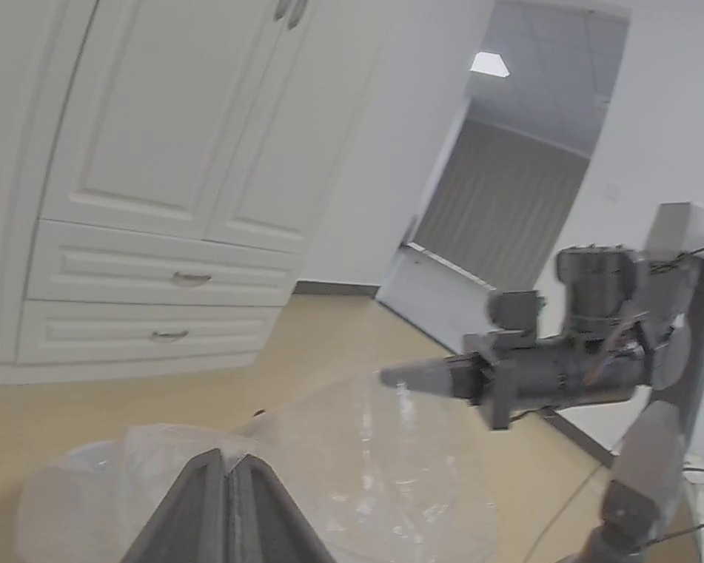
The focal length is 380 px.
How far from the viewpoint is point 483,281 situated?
22.009 ft

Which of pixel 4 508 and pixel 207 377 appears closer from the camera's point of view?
pixel 4 508

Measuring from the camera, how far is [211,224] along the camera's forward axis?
0.875m

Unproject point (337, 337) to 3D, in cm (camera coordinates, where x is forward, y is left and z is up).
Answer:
(194.0, 6.9, -27.9)

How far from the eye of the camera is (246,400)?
112.1 centimetres

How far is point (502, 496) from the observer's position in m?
1.334

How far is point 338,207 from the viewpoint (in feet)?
7.109

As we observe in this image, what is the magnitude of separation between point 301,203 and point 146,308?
1.700 ft

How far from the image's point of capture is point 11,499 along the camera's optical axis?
0.448 m

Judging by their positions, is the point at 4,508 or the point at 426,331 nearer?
the point at 4,508

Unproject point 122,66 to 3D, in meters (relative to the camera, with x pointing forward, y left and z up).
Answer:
(0.538, 0.386, 0.393)

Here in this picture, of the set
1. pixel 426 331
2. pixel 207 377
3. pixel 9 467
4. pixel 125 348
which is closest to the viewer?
pixel 9 467

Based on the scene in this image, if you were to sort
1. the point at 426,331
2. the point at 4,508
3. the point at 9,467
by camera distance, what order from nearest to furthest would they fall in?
the point at 4,508, the point at 9,467, the point at 426,331

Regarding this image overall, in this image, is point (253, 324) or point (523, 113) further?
point (523, 113)

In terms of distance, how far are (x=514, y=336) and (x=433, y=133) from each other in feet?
8.269

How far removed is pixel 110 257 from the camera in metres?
0.701

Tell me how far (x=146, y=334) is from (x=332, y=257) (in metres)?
1.547

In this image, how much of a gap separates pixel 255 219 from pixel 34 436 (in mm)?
751

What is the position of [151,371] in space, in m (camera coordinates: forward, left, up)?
(0.960, 0.546, -0.264)

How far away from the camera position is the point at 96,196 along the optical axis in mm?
619

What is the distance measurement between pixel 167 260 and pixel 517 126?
278.45 inches

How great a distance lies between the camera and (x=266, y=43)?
29.40 inches

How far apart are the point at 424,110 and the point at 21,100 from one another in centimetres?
230.7
